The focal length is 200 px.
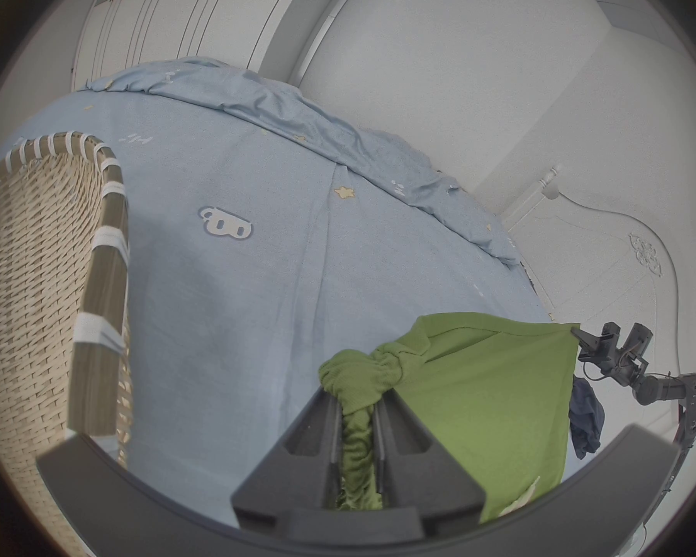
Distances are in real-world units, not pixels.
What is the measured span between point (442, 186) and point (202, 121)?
569 mm

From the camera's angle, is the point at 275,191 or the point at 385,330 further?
the point at 275,191

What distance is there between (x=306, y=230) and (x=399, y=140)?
1.912ft

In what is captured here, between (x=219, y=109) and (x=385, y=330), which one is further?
(x=219, y=109)

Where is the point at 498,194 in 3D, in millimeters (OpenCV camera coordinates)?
(1111, -625, 1187)

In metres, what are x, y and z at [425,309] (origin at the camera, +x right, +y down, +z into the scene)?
(0.090, 0.036, 0.222)

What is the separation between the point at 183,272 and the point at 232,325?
52mm

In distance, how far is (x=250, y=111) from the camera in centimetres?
30.9

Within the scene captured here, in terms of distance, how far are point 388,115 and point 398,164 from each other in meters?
1.033

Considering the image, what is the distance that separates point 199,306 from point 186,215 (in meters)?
0.088

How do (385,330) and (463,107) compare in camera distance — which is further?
(463,107)

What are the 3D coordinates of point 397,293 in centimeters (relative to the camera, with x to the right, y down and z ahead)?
(5.3, 1.6, 21.3)

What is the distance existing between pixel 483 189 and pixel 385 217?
1585 millimetres

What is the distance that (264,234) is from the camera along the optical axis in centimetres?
17.1

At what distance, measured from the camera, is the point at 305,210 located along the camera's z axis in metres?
0.222

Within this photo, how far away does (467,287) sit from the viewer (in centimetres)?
32.1

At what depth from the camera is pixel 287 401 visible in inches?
4.11

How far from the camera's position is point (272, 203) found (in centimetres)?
20.2

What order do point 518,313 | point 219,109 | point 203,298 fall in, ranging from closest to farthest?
point 203,298
point 219,109
point 518,313

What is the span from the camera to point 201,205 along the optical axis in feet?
0.503

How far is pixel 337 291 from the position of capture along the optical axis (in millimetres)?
175

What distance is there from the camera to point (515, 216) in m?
0.956

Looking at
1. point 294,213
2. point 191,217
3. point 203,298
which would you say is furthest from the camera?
point 294,213
